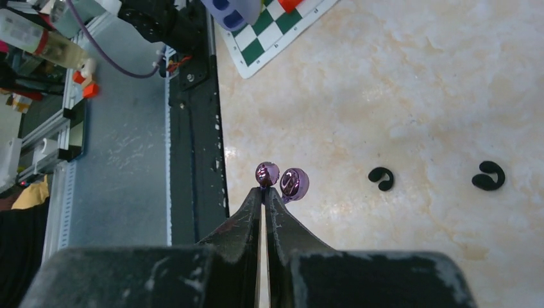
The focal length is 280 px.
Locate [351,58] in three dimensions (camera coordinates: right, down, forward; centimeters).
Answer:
(10.2, -12.5, 35.5)

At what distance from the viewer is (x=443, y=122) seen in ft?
0.931

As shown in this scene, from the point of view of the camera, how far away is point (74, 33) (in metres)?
0.894

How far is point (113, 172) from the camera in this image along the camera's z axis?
0.588 m

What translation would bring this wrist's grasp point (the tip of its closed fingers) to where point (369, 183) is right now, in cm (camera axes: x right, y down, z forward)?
(11.3, 1.1, 16.2)

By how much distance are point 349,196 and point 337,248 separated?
0.060m

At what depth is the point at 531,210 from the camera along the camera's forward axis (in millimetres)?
234

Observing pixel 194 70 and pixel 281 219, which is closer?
pixel 281 219

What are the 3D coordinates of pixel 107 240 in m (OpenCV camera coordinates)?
(-0.328, 0.168, 0.547)

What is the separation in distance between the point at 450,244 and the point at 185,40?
19.60 inches

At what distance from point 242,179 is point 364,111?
19.2 cm

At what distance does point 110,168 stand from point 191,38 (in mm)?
332

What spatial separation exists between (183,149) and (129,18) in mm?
221

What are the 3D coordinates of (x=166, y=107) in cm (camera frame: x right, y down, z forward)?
(-20.5, -9.4, 53.6)

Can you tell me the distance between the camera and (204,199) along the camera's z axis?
17.21 inches

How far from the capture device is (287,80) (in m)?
0.403

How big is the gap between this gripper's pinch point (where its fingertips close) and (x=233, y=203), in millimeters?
267

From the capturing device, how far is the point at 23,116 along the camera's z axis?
359.7 centimetres

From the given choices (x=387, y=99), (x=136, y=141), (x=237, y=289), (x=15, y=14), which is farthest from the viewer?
(x=15, y=14)

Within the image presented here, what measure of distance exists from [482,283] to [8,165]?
1.126 metres

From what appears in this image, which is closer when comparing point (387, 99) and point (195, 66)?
point (387, 99)

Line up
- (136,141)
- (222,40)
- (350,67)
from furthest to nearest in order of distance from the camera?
(136,141), (222,40), (350,67)

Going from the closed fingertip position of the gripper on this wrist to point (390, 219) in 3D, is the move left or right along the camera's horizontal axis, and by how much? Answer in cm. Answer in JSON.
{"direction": "right", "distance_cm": 12.9}

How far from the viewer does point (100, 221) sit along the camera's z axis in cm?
57.4

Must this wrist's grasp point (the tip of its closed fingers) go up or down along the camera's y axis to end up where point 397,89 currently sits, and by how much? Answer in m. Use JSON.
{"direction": "up", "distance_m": 0.096}

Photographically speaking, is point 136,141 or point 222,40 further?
point 136,141

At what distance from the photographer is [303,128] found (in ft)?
1.219
